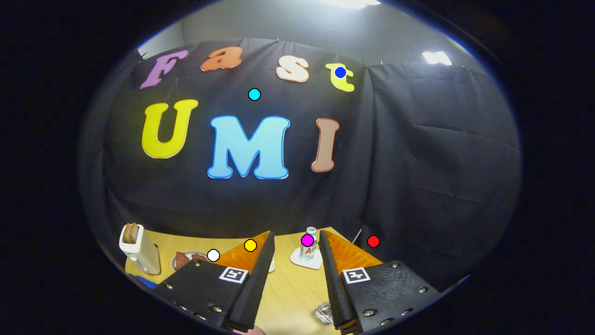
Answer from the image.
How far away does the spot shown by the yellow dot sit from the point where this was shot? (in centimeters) approx. 10.9 cm
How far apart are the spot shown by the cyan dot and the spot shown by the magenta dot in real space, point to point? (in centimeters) approx. 72.0 cm
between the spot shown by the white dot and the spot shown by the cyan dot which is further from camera the spot shown by the cyan dot
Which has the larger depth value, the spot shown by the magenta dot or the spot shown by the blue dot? the spot shown by the blue dot
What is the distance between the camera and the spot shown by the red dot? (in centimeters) approx. 80.0 cm
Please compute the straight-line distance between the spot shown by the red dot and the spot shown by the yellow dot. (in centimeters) approx. 95.5 cm
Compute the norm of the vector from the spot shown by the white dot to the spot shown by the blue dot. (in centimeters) approx. 127.5 cm
